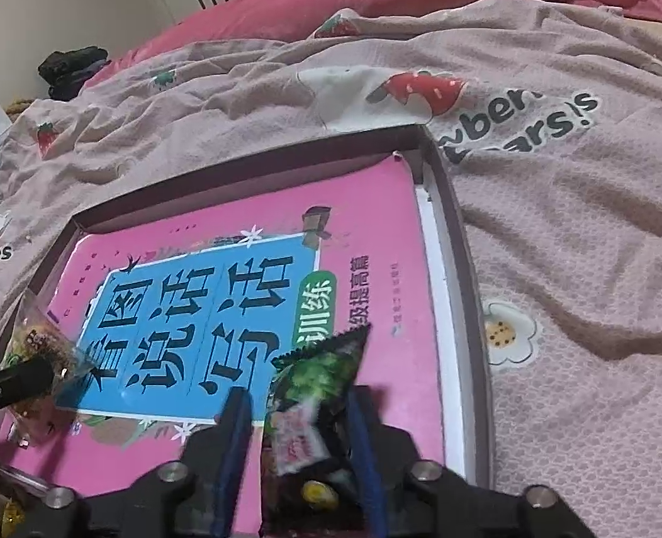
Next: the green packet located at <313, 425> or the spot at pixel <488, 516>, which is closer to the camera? The spot at pixel <488, 516>
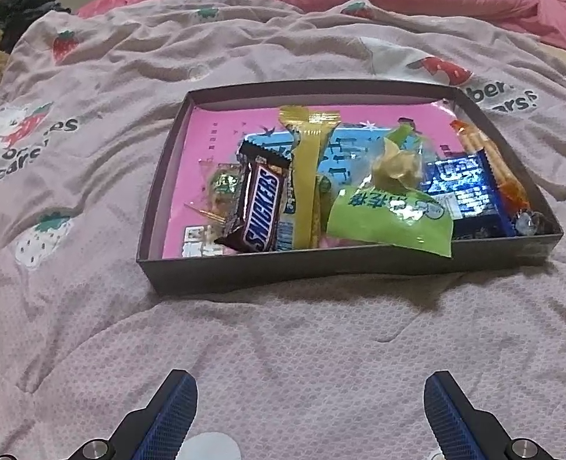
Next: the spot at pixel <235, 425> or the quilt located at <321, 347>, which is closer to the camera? The spot at pixel <235, 425>
